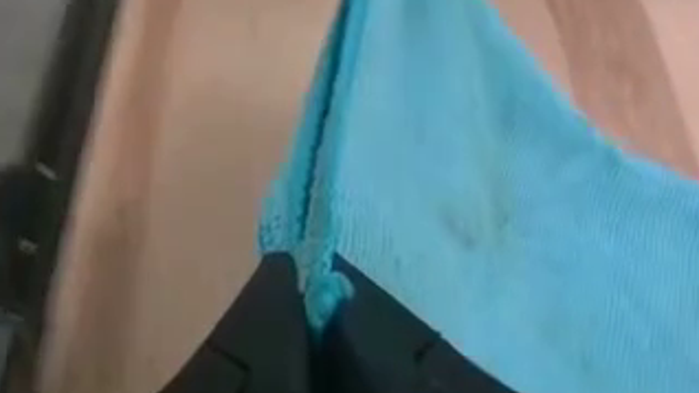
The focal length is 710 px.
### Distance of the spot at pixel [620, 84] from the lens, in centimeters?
Looks like 31.8cm.

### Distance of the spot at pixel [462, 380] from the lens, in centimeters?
Looks like 7.0cm.

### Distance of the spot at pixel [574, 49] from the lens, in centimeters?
Looks like 32.3cm.

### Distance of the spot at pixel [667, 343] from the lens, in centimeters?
Looks like 25.3cm.

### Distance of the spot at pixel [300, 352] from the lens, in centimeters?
Looks like 7.4cm.

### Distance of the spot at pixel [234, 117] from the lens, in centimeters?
Looks like 25.6cm.

